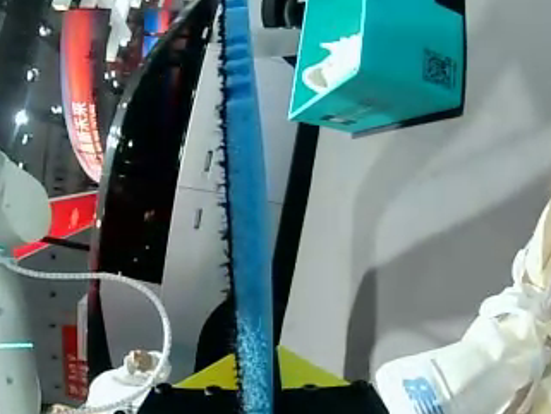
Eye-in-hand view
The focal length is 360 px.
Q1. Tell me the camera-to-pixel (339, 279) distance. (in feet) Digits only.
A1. 2.3

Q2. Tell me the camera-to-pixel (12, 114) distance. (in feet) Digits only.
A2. 14.9

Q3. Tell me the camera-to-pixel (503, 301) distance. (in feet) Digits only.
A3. 0.6

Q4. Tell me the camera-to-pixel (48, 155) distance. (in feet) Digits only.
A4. 16.8

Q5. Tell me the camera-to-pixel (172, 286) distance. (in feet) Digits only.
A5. 8.5

